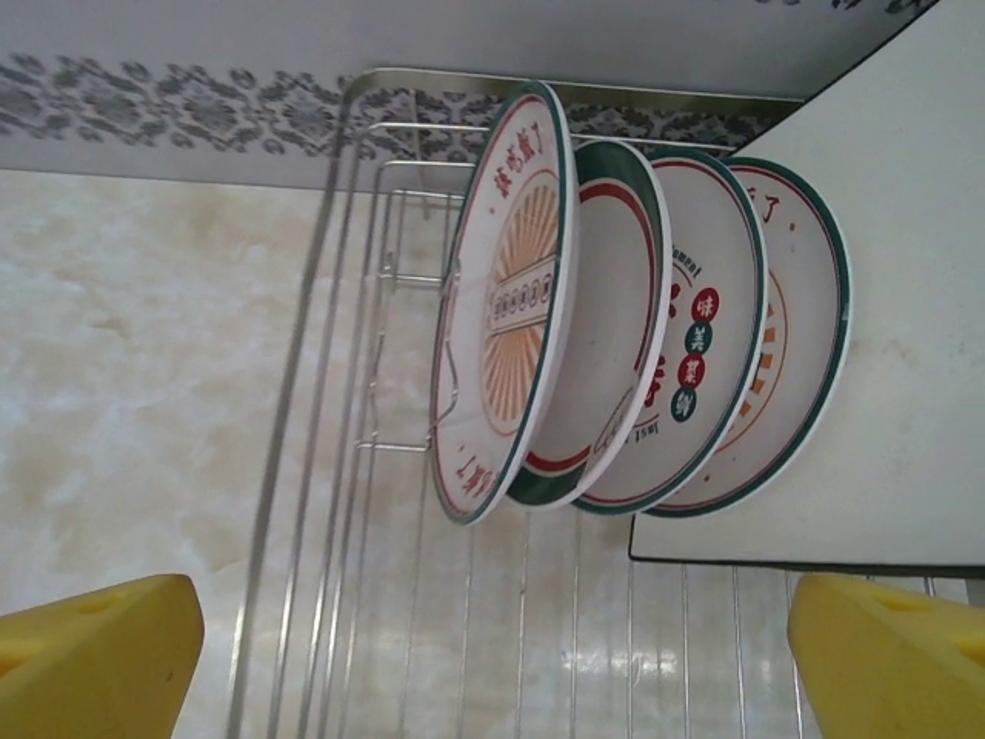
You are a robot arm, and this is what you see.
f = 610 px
How far does the dish rack at pixel column 394, row 622 sit to either side of the jaws? In inches, please. No need to be exact. -> left by 2 in
how far is the round plate at pixel column 624, row 227 off the gripper centerline, left or right? In inches, please. No need to be exact. -> right by 2 in
Along the gripper's pointing direction, would the round plate at pixel column 624, row 227 lie beyond a 4 in advance? -> yep
how far in front of the tool tip is the dish rack at pixel column 394, row 622, along the approach
In inches, please. No need to be exact. -> about 7 in
